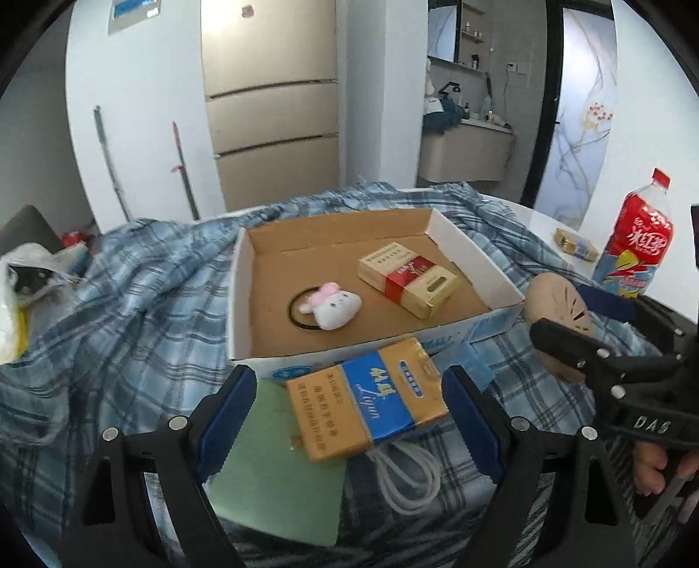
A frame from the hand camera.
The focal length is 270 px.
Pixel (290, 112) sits 33.7 in from the camera.
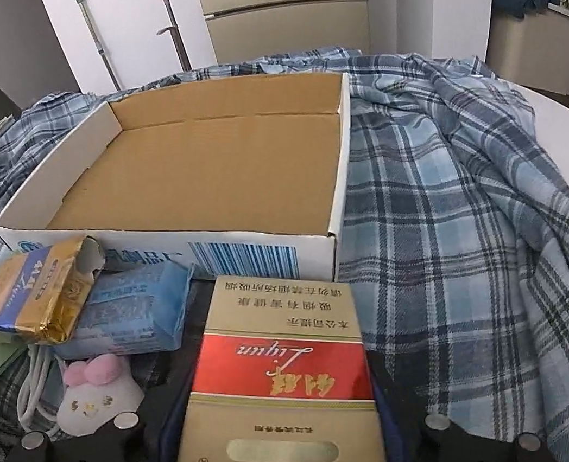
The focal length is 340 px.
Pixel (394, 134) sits 9.6 in from the camera.
